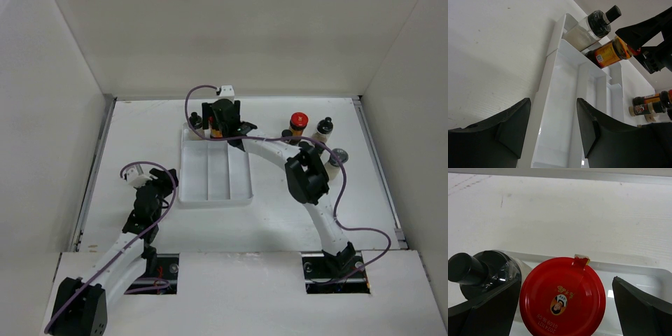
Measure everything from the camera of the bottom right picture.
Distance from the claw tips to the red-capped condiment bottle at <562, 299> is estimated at 29 mm.
